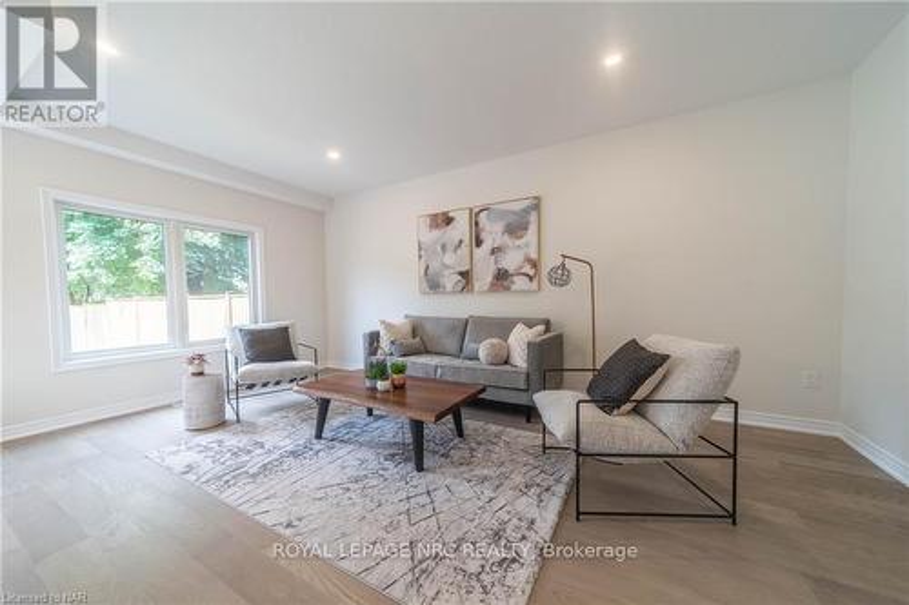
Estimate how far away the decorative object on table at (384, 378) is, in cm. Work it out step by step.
Edge pixels: (382, 361), (383, 391)
Real size ≈ 23.1 cm
Apparent size = √((383 − 382)² + (391 − 361)²) = 30 px
Focal length ≈ 330 px
Distance from the camera = focal length × real size / apparent size = 330 × 23.1 / 30 = 254.1 cm
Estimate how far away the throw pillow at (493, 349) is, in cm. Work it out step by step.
Edge pixels: (477, 351), (508, 351)
Real size ≈ 29.2 cm
Apparent size = 508 − 477 = 31 px
Distance from the camera = focal length × real size / apparent size = 330 × 29.2 / 31 = 310.8 cm
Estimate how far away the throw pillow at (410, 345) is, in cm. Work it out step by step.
Edge pixels: (390, 350), (424, 345)
Real size ≈ 39.3 cm
Apparent size = √((424 − 390)² + (350 − 345)²) = 34 px
Distance from the camera = focal length × real size / apparent size = 330 × 39.3 / 34 = 381.4 cm
